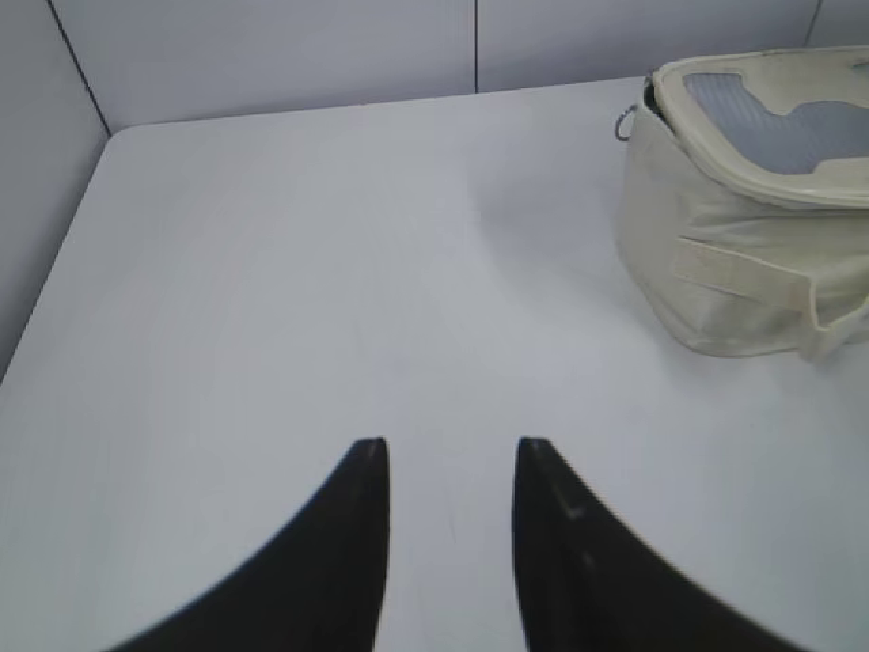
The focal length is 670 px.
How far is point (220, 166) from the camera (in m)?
0.652
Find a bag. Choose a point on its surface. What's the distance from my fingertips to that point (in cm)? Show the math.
Where the fingertips would meet: pixel (449, 501), depth ≈ 12.0 cm
Bag: pixel (735, 258), depth ≈ 39.4 cm
Forward = object depth - fingertip depth = 39.4 - 12.0 = 27.4 cm
Right of the fingertips ≈ 17.4 cm
Down from the fingertips ≈ -6.2 cm
Distance = √(forward² + right² + down²) = √(27.4² + 17.4² + (-6.2)²) = 33.0 cm
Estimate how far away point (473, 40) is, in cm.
71.5
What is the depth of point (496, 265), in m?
0.540
